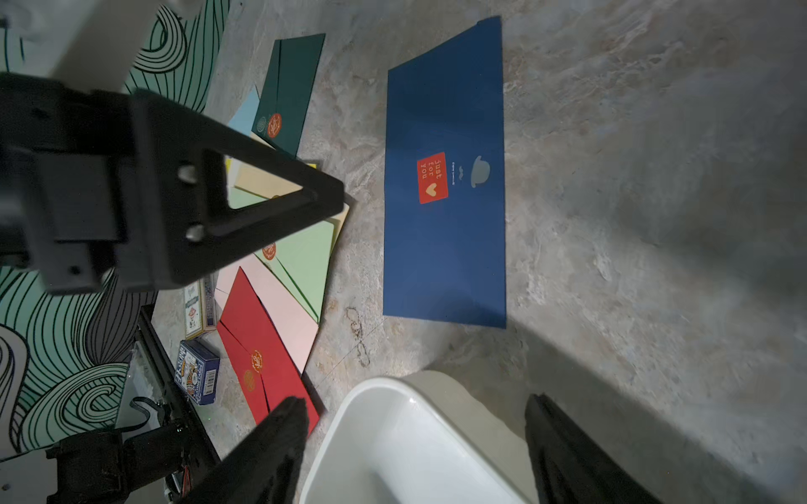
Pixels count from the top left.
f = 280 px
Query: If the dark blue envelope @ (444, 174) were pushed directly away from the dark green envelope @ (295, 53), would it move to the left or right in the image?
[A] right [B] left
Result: [A]
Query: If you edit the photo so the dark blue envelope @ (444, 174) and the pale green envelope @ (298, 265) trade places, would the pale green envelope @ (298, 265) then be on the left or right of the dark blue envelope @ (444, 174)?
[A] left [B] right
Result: [B]
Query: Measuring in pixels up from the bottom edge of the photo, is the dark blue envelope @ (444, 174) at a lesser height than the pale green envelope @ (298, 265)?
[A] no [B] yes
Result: [A]
